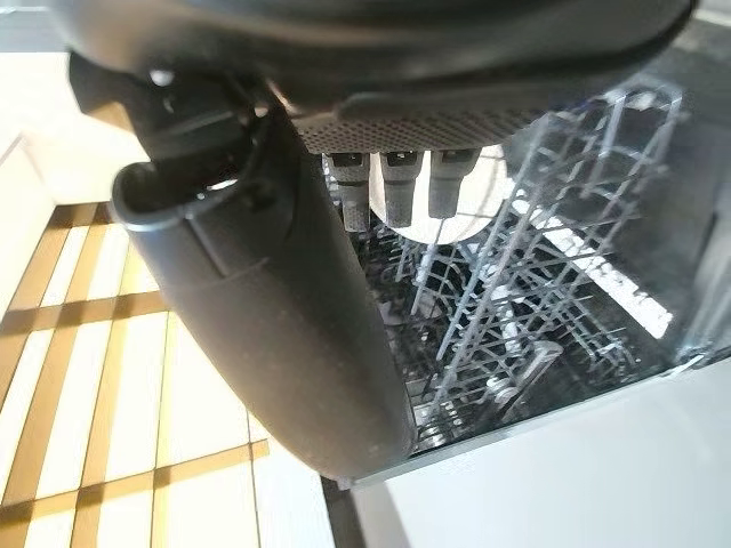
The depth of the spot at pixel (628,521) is 35.6 cm.
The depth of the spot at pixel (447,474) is 37.2 cm.
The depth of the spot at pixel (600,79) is 5.4 cm.
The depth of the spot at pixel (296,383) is 6.0 cm.
